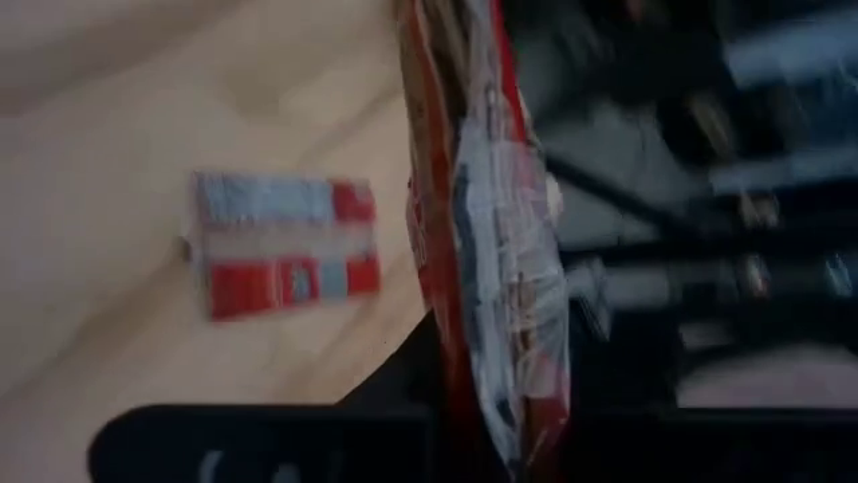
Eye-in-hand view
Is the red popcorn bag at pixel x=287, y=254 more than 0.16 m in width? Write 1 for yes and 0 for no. 0
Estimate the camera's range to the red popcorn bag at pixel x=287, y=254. approximately 13.3 in
